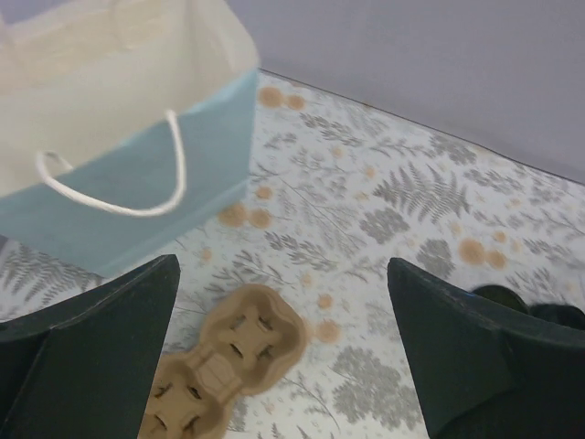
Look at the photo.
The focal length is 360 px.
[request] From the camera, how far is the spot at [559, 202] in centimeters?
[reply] The camera is 58.1 cm from the spot at [559, 202].
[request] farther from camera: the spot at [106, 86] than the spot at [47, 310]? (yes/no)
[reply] Yes
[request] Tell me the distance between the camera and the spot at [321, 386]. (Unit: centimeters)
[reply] Its depth is about 45.1 cm.
